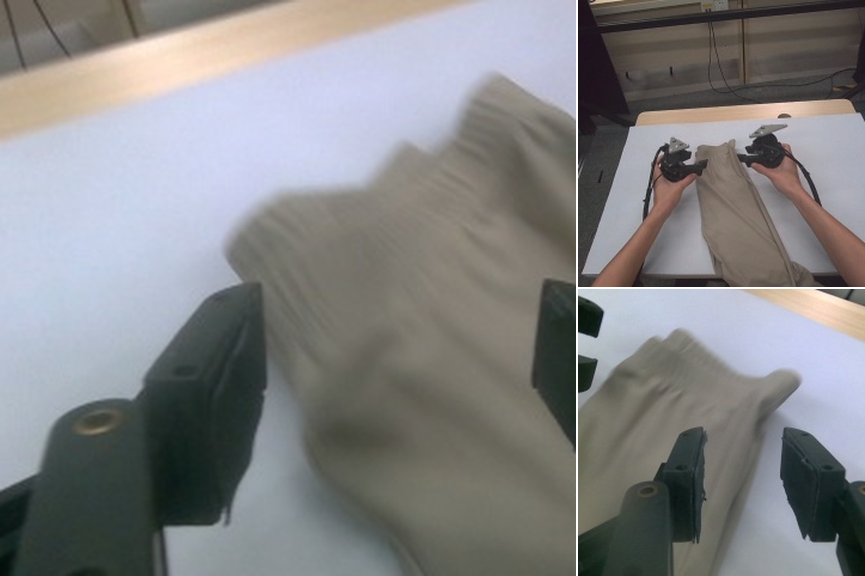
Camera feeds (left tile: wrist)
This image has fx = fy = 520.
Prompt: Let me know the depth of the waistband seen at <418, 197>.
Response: 19.1 cm

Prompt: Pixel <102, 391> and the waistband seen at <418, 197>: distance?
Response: 12.6 cm

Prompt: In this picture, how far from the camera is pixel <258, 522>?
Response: 13.6 cm

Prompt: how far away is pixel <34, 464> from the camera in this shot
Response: 15.3 cm

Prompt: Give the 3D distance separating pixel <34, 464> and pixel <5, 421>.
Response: 1.8 cm

